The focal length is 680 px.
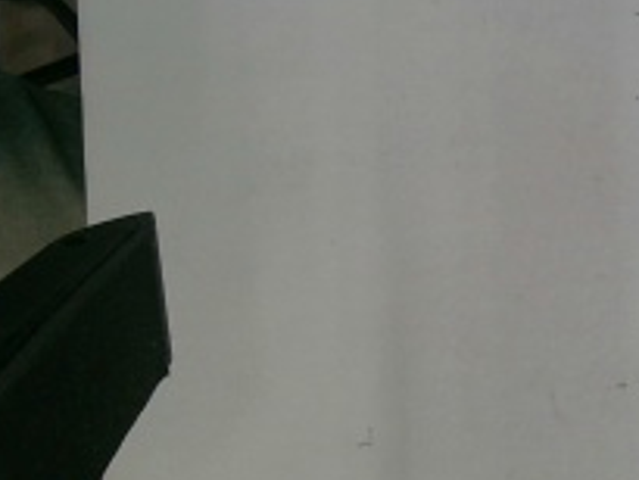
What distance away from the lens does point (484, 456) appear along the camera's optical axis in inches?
10.65

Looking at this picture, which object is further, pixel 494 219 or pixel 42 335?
pixel 494 219

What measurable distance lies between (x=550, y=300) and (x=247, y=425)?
12.9 cm

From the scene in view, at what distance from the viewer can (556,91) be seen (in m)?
0.26

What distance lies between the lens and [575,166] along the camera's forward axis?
0.867 ft

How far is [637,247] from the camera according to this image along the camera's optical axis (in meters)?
0.27

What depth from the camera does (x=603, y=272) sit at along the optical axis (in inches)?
10.48

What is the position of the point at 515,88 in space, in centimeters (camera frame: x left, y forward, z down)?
(-8.0, 26.4, -6.1)

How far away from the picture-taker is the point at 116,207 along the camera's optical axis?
27.0 centimetres

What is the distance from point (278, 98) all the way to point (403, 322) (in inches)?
3.96

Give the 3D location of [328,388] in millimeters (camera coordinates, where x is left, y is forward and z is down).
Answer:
(-5, 271, 57)

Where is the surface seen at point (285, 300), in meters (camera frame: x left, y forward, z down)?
(0.012, 0.270, 0.023)

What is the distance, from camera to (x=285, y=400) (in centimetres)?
27.2

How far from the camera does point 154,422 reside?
273mm

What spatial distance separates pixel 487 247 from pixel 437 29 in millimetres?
90

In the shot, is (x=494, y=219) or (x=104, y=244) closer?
(x=104, y=244)

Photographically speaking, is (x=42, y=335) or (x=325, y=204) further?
(x=325, y=204)

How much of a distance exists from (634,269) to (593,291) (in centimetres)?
2.0

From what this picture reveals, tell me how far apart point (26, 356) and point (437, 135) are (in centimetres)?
21.6

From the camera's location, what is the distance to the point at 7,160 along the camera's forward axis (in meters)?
0.38

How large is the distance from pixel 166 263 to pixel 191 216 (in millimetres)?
20
